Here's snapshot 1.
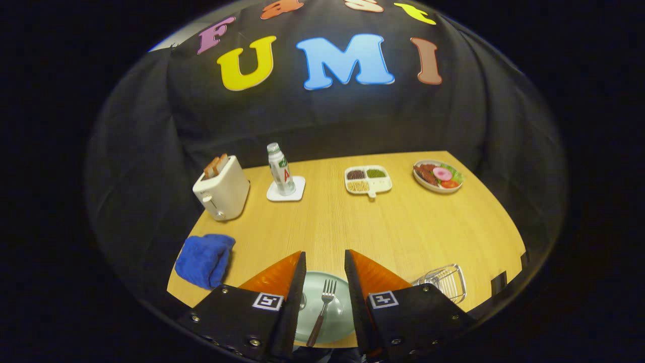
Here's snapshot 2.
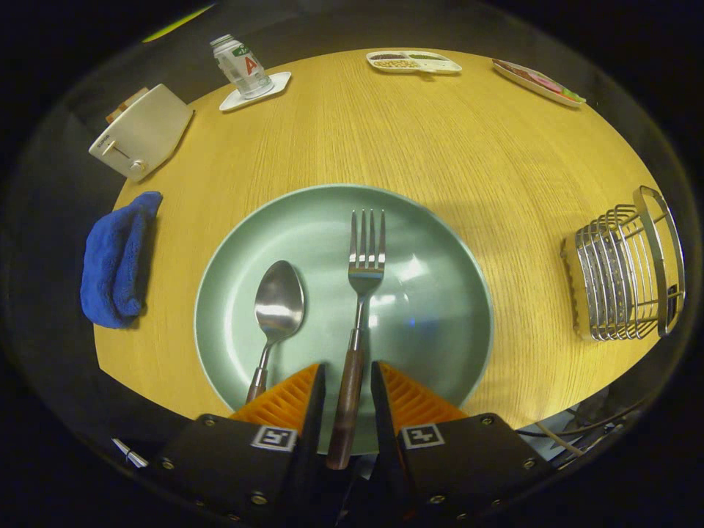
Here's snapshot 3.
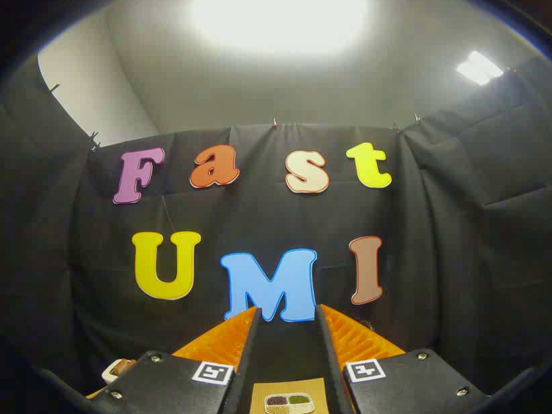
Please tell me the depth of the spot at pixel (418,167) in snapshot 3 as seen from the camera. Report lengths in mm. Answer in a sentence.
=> The estimated depth of the spot at pixel (418,167) in snapshot 3 from the camera is 831 mm.
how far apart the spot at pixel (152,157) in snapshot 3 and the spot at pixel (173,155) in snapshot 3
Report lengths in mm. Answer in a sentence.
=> The distance of the spot at pixel (152,157) in snapshot 3 from the spot at pixel (173,155) in snapshot 3 is about 93 mm.
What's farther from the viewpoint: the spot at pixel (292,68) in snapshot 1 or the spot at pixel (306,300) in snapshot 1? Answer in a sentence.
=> Of the spot at pixel (292,68) in snapshot 1 and the spot at pixel (306,300) in snapshot 1, the more distant from the viewpoint is the spot at pixel (292,68) in snapshot 1.
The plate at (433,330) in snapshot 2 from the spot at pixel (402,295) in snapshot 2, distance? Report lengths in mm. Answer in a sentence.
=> The distance separating the plate at (433,330) in snapshot 2 and the spot at pixel (402,295) in snapshot 2 is roughly 34 mm.
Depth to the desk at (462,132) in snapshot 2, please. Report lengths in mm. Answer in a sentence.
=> The range from the camera to the desk at (462,132) in snapshot 2 is 186 mm.
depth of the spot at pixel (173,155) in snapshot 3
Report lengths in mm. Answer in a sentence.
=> The distance between the lens and the spot at pixel (173,155) in snapshot 3 is 759 mm.
